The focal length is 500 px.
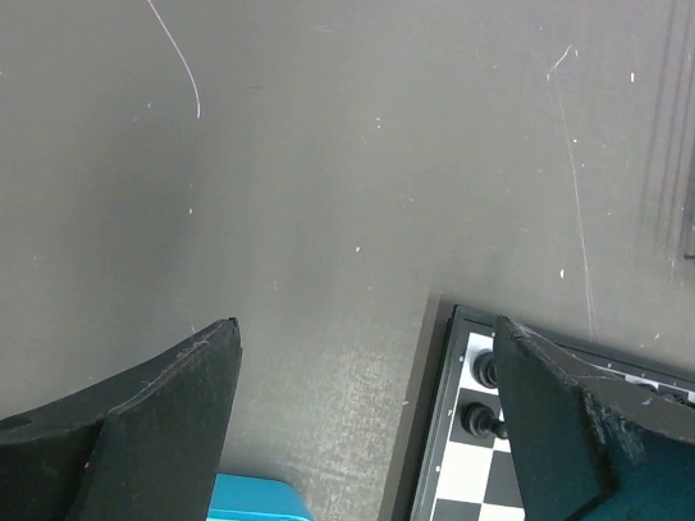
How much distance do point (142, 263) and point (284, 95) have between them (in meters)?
0.133

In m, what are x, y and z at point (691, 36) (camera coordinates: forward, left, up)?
(0.443, -0.313, 0.204)

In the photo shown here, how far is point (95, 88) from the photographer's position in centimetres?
27.8

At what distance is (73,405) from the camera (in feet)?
0.280

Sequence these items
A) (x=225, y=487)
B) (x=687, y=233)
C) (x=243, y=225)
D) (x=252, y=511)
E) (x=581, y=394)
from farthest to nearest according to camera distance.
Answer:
(x=687, y=233) → (x=243, y=225) → (x=225, y=487) → (x=252, y=511) → (x=581, y=394)

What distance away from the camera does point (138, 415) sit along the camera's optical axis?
0.278ft

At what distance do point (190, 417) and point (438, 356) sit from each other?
9.93 inches

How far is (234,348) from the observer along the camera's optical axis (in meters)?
0.144

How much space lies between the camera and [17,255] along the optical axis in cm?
26.1

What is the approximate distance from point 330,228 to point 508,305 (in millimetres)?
145

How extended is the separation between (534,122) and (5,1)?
34.2 cm

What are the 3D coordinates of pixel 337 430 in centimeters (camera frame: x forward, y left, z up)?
(31.3, 0.6, -10.7)

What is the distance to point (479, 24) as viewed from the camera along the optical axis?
0.366 meters

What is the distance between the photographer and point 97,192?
0.276 meters

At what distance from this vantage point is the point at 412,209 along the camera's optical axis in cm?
33.9

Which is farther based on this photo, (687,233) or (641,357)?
(687,233)

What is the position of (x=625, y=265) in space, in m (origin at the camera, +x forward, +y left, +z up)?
(0.401, -0.228, -0.004)

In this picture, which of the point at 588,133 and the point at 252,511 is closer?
the point at 252,511

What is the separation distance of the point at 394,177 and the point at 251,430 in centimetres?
18.4

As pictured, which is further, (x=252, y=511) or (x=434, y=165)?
(x=434, y=165)

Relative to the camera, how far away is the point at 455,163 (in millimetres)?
353

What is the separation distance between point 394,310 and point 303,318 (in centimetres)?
6.2

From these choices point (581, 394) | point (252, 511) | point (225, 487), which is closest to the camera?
point (581, 394)
